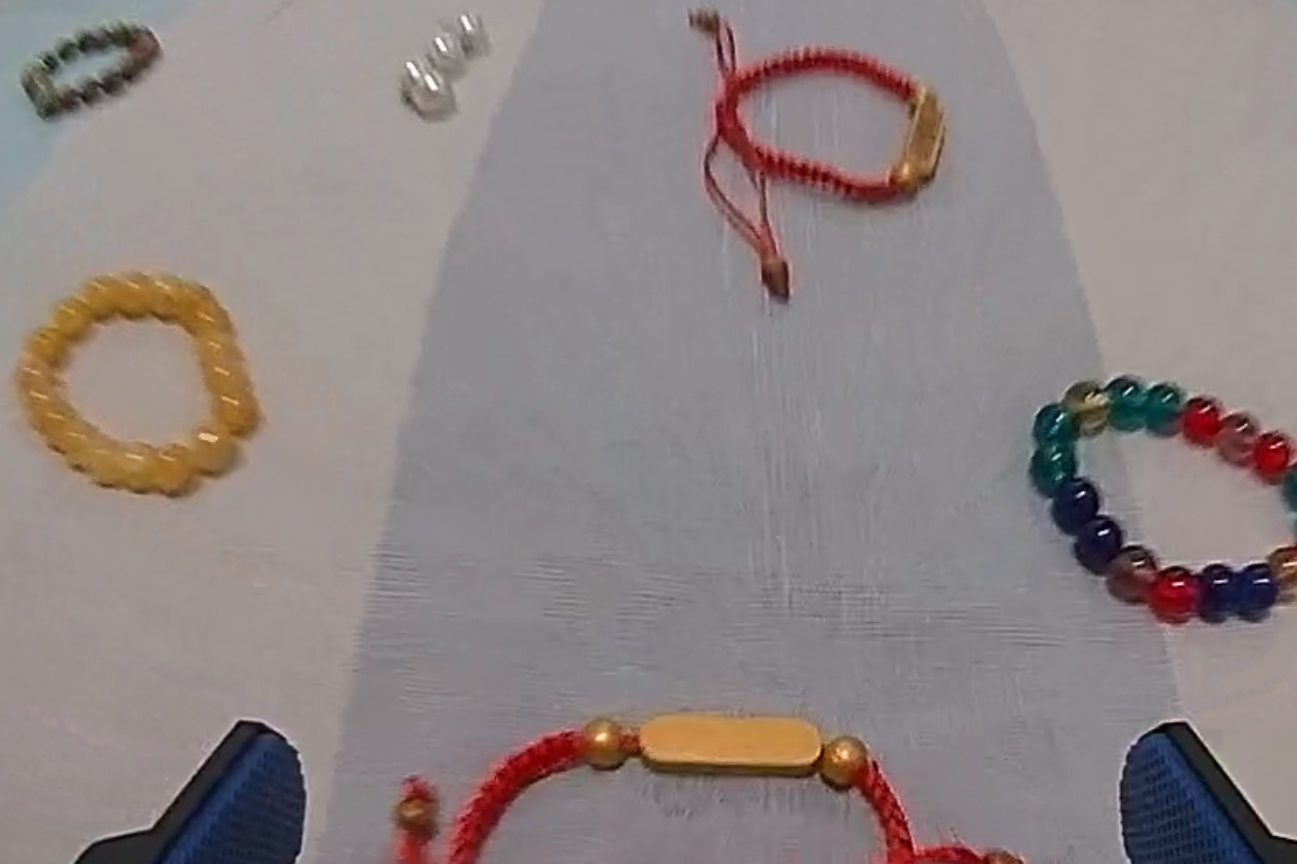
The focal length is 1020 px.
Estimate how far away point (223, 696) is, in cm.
16.4
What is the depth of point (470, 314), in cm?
21.9
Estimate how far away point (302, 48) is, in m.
0.294
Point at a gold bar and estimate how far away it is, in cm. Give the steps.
Location: (673, 739)
Edge pixels: (639, 741), (821, 747)
Size in the image = √((821 - 639)² + (747 - 741)²) = 182 px
True size ≈ 2.9 cm
Depth = focal length · true size / size in the image = 1020 · 2.9 / 182 = 16.3 cm
